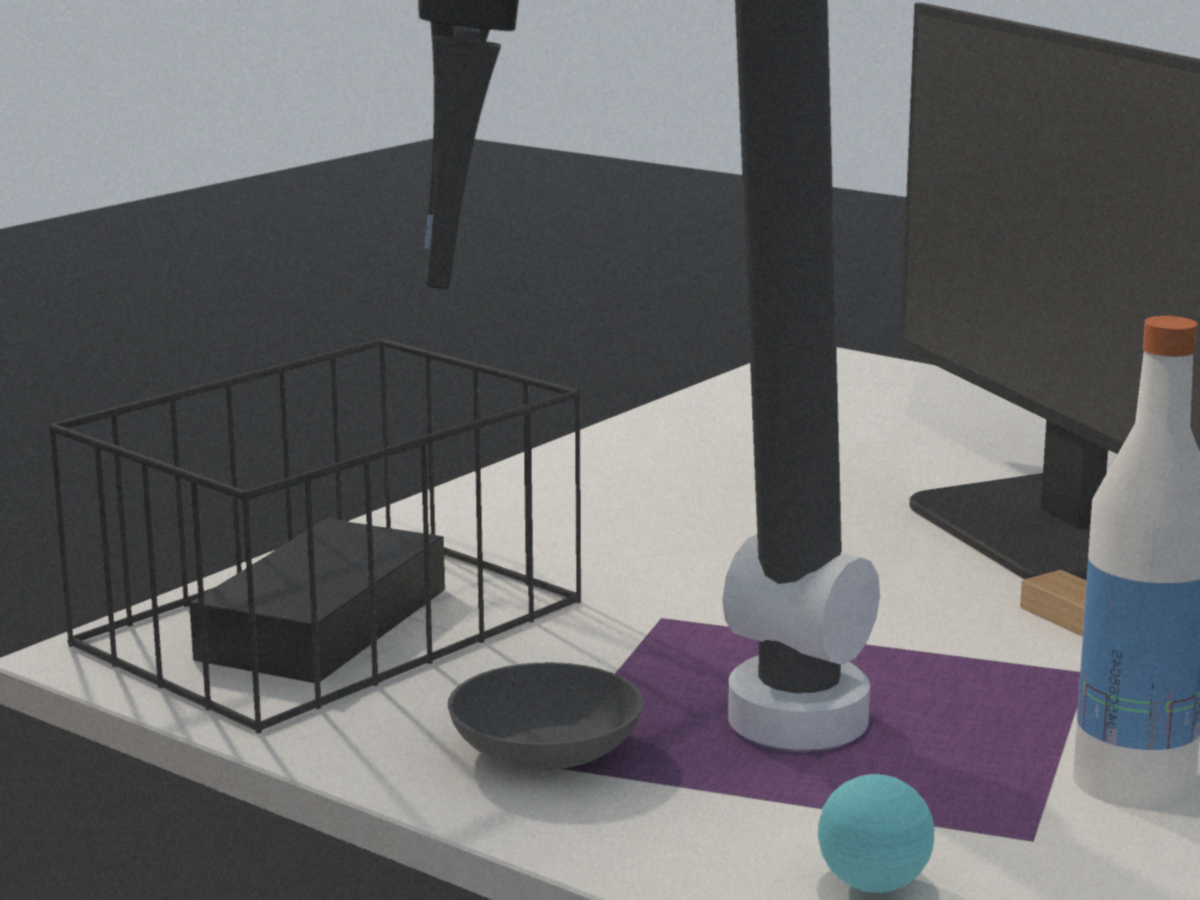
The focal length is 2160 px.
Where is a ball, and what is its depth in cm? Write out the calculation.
Pixel: (876, 833)
Opposite edges: (818, 833), (934, 833)
Size in pixels = 934 − 818 = 116 px
Real size ≈ 6.5 cm
Depth = focal length × real size / size in pixels = 2160 × 6.5 / 116 = 121.0 cm
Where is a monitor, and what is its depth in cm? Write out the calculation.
Pixel: (1046, 253)
Opposite edges: (1050, 28), (1050, 572)
Size in pixels = 572 − 28 = 544 px
Real size ≈ 43.3 cm
Depth = focal length × real size / size in pixels = 2160 × 43.3 / 544 = 171.9 cm
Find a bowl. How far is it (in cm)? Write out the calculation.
Pixel: (545, 713)
Opposite edges: (450, 716), (638, 716)
Size in pixels = 638 − 450 = 188 px
Real size ≈ 12.3 cm
Depth = focal length × real size / size in pixels = 2160 × 12.3 / 188 = 141.3 cm
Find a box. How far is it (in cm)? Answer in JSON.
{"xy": [333, 595], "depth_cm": 155.8}
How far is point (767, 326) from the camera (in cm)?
133.2
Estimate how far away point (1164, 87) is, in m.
1.594
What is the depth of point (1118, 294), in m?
1.678
